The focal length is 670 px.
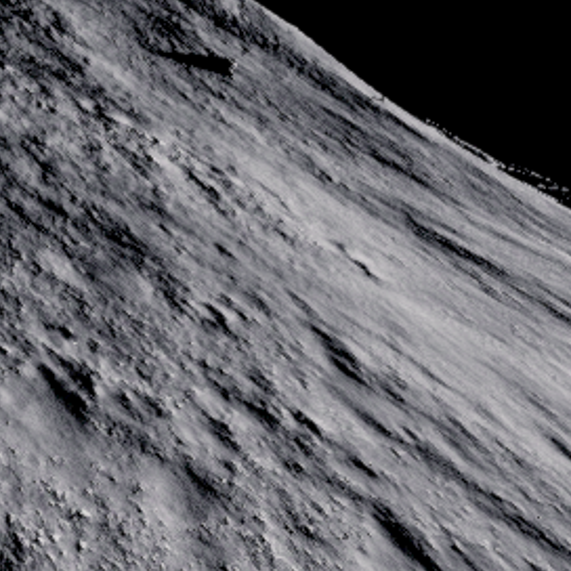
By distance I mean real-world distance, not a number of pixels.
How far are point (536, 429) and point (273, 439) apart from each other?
7.24 meters

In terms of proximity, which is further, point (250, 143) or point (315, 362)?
point (250, 143)

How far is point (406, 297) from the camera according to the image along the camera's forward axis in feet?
63.4

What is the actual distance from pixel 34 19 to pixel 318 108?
24.5 m

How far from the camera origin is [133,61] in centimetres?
3315

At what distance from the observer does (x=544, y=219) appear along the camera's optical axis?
61.9m

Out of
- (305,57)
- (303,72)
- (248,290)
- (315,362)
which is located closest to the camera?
(315,362)

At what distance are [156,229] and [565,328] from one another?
1728 cm

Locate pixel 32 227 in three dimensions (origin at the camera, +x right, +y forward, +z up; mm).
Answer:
(-4289, 10831, 969)

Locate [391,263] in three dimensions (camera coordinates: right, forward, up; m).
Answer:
(3.15, 22.34, 0.88)

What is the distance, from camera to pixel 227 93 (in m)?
38.5

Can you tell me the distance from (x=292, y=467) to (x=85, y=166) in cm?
981

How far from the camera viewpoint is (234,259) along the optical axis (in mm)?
14731

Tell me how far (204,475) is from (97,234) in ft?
19.9

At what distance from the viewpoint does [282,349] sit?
11.5 meters

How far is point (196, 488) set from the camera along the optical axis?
7.09 meters

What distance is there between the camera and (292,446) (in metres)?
8.88

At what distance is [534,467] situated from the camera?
12.3 metres

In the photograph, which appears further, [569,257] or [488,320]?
[569,257]

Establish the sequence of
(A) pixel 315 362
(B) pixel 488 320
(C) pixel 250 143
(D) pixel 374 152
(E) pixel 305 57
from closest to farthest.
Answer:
(A) pixel 315 362, (B) pixel 488 320, (C) pixel 250 143, (D) pixel 374 152, (E) pixel 305 57

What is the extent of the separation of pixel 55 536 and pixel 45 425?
1.37 m

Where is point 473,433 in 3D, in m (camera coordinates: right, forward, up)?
(2.90, 12.34, -2.25)
